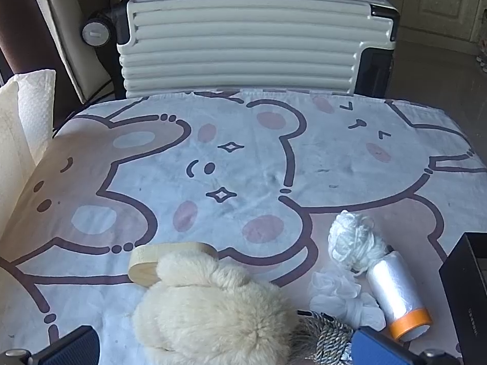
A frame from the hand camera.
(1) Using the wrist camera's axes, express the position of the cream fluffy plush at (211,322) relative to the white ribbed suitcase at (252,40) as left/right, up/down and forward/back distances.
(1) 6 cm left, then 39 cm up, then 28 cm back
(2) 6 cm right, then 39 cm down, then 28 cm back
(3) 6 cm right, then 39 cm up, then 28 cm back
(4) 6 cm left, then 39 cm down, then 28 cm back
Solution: 4
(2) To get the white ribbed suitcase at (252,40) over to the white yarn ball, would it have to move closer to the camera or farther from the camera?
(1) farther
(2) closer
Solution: 2
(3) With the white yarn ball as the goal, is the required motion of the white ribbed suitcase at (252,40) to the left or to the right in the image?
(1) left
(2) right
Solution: 2
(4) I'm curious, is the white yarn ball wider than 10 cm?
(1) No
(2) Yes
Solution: 1
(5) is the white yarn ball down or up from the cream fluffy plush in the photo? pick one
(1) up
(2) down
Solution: 1
